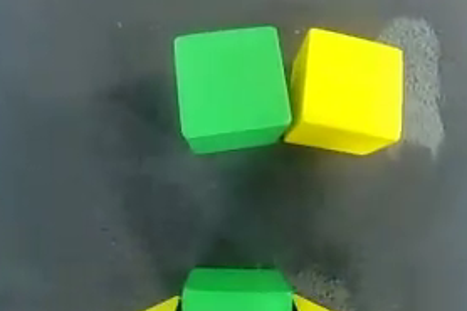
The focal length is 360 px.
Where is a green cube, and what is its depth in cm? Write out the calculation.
Pixel: (230, 74)
Edges: (178, 96), (285, 83)
Apparent span = √((285 − 178)² + (96 − 83)²) = 108 px
True span ≈ 2.7 cm
Distance = focal length × true span / apparent span = 360 × 2.7 / 108 = 9.0 cm
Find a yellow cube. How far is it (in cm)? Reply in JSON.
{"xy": [346, 83], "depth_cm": 9.0}
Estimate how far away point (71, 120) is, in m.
0.12
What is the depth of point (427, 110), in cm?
11.9
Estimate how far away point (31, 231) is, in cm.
11.1
